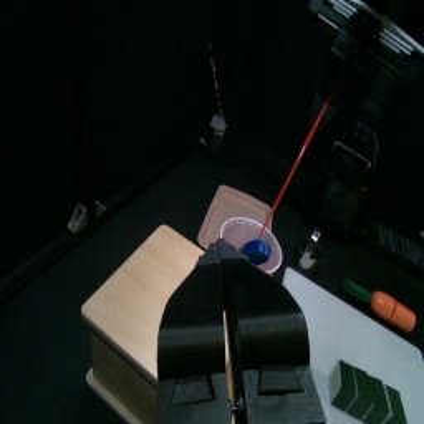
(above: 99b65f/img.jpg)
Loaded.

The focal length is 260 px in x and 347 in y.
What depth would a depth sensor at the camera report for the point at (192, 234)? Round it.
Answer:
54 centimetres
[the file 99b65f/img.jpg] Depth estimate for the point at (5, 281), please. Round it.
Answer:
38 centimetres
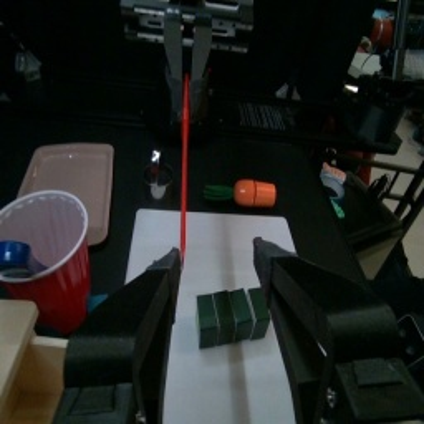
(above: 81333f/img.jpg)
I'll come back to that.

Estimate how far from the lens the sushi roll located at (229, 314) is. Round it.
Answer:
29 centimetres
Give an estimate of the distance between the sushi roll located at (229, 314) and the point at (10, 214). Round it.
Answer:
25 centimetres
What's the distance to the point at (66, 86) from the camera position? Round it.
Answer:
62 centimetres
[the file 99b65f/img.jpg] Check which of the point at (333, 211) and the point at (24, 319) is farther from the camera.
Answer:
the point at (333, 211)
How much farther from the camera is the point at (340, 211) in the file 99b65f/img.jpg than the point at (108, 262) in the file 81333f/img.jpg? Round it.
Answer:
28 centimetres
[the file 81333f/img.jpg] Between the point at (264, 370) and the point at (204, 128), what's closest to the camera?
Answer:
the point at (264, 370)
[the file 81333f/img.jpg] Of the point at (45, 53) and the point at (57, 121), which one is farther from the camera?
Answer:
the point at (45, 53)
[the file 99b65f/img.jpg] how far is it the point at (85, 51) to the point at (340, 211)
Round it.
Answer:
60 centimetres
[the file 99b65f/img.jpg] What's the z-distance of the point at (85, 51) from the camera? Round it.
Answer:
37 centimetres
